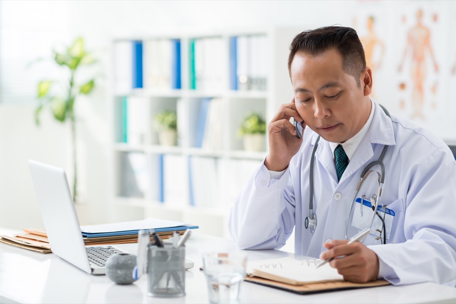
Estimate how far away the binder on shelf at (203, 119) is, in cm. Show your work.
Opposite edges: (205, 98), (196, 147)
Actual size ≈ 34.3 cm
Size in the image = sqrt((205 - 196)^2 + (147 - 98)^2) = 50 px
Focal length ≈ 580 px
Distance from the camera = focal length * actual size / size in the image = 580 * 34.3 / 50 = 397.9 cm
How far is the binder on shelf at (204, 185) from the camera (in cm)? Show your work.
Opposite edges: (203, 157), (204, 207)
Actual size ≈ 34.5 cm
Size in the image = sqrt((204 - 203)^2 + (207 - 157)^2) = 50 px
Distance from the camera = focal length * actual size / size in the image = 580 * 34.5 / 50 = 400.2 cm
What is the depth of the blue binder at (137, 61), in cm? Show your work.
Opposite edges: (137, 40), (137, 88)
Actual size ≈ 34.9 cm
Size in the image = 88 - 40 = 48 px
Distance from the camera = focal length * actual size / size in the image = 580 * 34.9 / 48 = 421.7 cm
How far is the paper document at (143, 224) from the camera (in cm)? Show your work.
Opposite edges: (80, 230), (184, 222)
Actual size ≈ 33.3 cm
Size in the image = sqrt((184 - 80)^2 + (230 - 222)^2) = 104 px
Distance from the camera = focal length * actual size / size in the image = 580 * 33.3 / 104 = 185.7 cm
